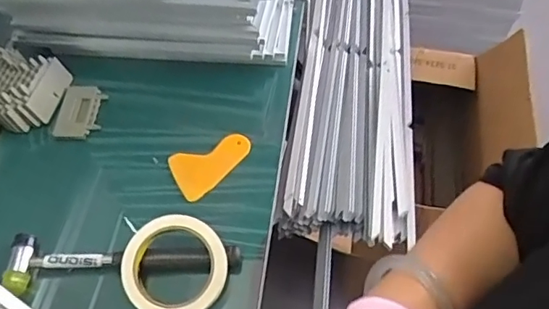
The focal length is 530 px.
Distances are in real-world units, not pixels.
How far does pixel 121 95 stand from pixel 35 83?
5.25 inches

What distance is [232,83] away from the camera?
0.75 m

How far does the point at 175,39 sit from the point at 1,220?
1.716ft

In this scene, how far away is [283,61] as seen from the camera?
73.7cm

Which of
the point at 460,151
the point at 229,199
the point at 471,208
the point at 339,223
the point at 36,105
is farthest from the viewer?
the point at 460,151

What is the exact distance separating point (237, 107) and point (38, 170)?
1.262 feet

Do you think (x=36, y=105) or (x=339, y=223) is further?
(x=339, y=223)

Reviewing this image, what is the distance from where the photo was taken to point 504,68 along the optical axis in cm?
116.0

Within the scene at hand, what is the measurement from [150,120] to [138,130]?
0.03 metres

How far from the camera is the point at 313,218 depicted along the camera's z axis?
0.75 m

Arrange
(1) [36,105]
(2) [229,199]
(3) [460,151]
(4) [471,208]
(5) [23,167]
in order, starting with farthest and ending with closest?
(3) [460,151], (2) [229,199], (5) [23,167], (1) [36,105], (4) [471,208]

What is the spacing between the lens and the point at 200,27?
0.67m

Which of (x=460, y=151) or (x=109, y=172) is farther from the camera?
(x=460, y=151)

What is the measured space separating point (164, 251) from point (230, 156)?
0.482 ft

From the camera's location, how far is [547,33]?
4.978 ft

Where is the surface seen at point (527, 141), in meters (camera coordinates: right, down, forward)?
(0.600, -0.030, 1.253)

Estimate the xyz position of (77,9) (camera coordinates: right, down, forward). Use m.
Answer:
(-0.247, -0.181, 0.662)

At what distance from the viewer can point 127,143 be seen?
0.87 metres

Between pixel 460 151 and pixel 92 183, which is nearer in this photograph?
pixel 92 183

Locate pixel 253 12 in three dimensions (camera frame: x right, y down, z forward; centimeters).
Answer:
(-2.5, -16.9, 63.0)

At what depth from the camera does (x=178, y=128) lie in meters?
0.83

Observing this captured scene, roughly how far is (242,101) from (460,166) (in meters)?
0.71

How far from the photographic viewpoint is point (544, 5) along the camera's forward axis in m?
1.47
